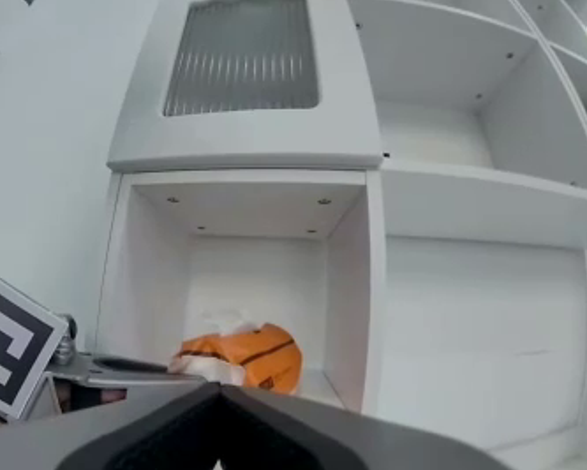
Depth-wise, the pack at (x=244, y=356) or the spot at pixel (x=401, y=106): which comes first?
A) the pack at (x=244, y=356)
B) the spot at pixel (x=401, y=106)
A
Which is the far one, the spot at pixel (x=392, y=432) or the spot at pixel (x=71, y=257)?
A) the spot at pixel (x=392, y=432)
B) the spot at pixel (x=71, y=257)
B
Estimate the depth separation of the spot at pixel (x=14, y=58) relative to the spot at pixel (x=416, y=171).
A) 114.7 centimetres
B) 53.2 centimetres
C) 78.1 centimetres
D) 36.2 centimetres
D
What depth does the camera see the spot at pixel (x=55, y=250) at?
A) 104.3 centimetres
B) 22.6 centimetres
C) 48.6 centimetres
C
Tell me how far it is between the pack at (x=244, y=356) and the spot at pixel (x=71, y=257).
A) 14.4 centimetres
B) 28.4 centimetres
C) 109.3 centimetres
D) 55.7 centimetres
D
So how far is the spot at pixel (x=212, y=60) from the spot at pixel (x=55, y=250)?
A) 58.1 centimetres
B) 97.7 centimetres
C) 34.6 centimetres
D) 164.2 centimetres
A
Tell me the distance from the viewpoint to the spot at pixel (x=212, y=60).
A) 54.2 centimetres
B) 29.2 centimetres
B
